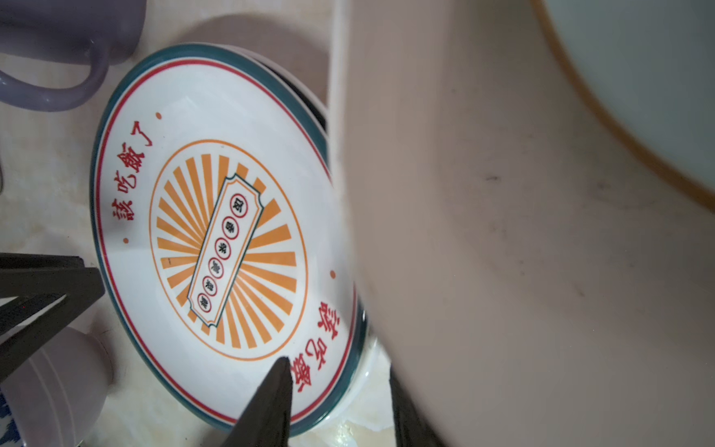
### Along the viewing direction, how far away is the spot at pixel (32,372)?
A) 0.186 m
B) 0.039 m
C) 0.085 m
A)

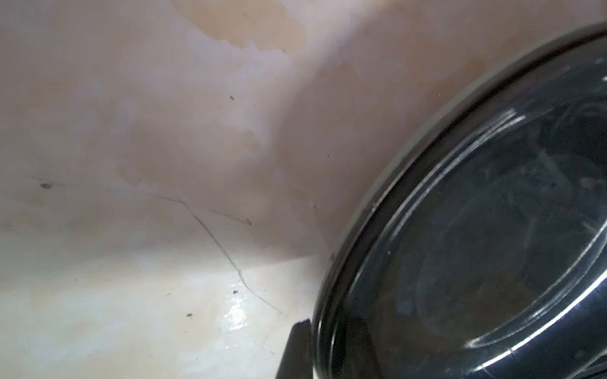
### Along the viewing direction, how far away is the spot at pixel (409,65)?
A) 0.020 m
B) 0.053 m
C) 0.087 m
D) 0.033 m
C)

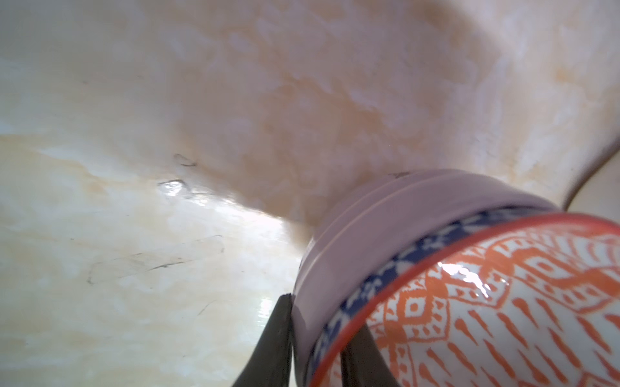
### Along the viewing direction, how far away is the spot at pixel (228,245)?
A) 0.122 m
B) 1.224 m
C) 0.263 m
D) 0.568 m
A)

